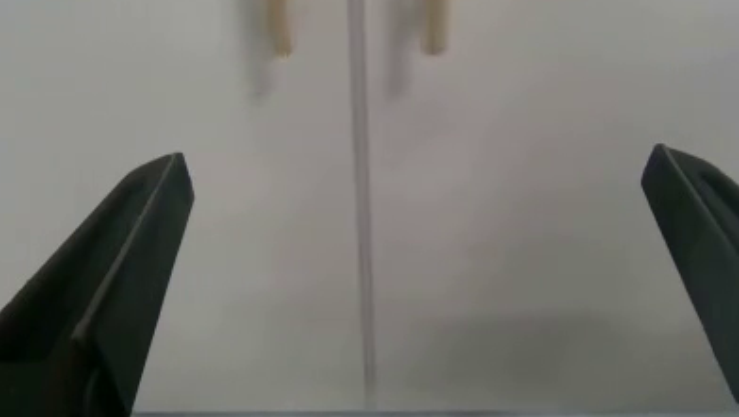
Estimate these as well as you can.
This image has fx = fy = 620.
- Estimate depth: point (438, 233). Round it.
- About 0.45 metres from the camera.
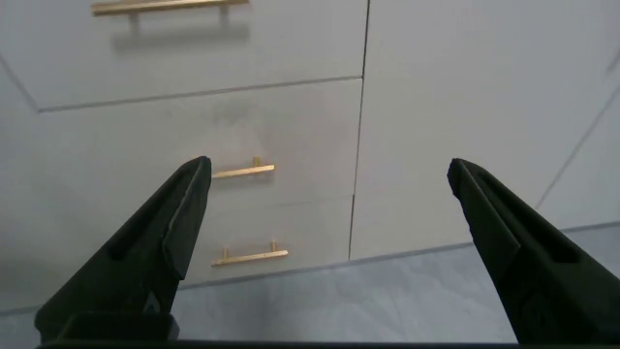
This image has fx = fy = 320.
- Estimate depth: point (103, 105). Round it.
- About 0.36 metres from the camera.
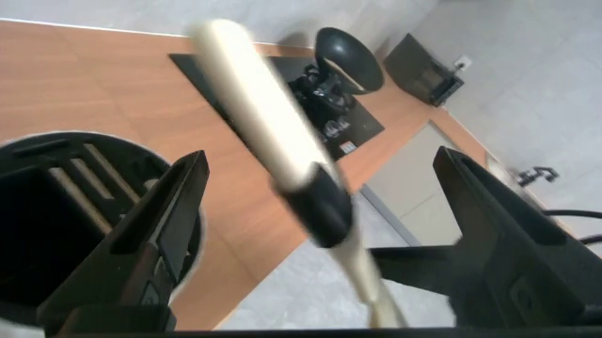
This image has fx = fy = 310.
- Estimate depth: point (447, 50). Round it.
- About 1.89 metres from the camera.
